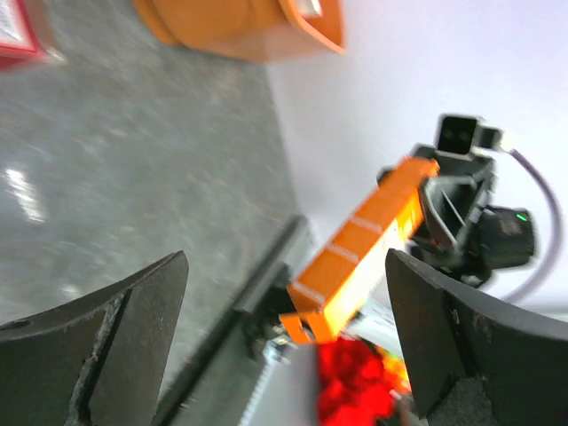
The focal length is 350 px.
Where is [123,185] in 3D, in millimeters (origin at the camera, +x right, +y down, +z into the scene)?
(-158, -28, 331)

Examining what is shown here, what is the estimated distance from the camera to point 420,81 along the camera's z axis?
678mm

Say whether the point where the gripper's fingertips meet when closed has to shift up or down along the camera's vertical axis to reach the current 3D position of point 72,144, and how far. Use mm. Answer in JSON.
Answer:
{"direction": "up", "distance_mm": 76}

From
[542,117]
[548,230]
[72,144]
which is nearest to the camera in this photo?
[72,144]

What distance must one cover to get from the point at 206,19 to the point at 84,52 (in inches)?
4.89

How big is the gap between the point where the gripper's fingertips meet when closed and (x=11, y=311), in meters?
0.205

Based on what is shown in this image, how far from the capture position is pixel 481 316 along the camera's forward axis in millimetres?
78

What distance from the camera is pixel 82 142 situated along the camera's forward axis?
293mm

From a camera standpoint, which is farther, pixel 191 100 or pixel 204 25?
pixel 191 100

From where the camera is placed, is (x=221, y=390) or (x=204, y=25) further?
(x=221, y=390)

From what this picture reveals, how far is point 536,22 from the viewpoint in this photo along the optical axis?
1.960 feet

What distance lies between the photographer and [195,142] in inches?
17.82

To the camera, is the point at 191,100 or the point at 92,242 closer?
the point at 92,242

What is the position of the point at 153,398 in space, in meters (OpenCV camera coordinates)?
(-0.045, 0.061, 0.113)

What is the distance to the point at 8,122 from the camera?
0.240 metres

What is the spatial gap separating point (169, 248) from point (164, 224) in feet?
0.089

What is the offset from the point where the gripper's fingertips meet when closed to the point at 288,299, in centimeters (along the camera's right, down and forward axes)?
(0.1, 12.3, 43.0)

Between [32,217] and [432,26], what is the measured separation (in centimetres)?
69.3

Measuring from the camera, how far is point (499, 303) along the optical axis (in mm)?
88

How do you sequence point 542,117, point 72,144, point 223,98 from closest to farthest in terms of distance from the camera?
point 72,144 → point 223,98 → point 542,117

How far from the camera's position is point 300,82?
2.393ft

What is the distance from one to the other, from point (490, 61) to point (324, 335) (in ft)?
2.126

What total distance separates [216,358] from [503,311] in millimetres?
417

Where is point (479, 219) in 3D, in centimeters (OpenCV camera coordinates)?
(21.1, 0.6, 38.3)

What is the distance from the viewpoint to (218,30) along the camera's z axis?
1.224 ft

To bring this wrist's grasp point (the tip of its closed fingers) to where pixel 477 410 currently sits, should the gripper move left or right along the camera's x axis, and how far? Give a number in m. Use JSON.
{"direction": "right", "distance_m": 0.045}

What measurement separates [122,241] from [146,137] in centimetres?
11.7
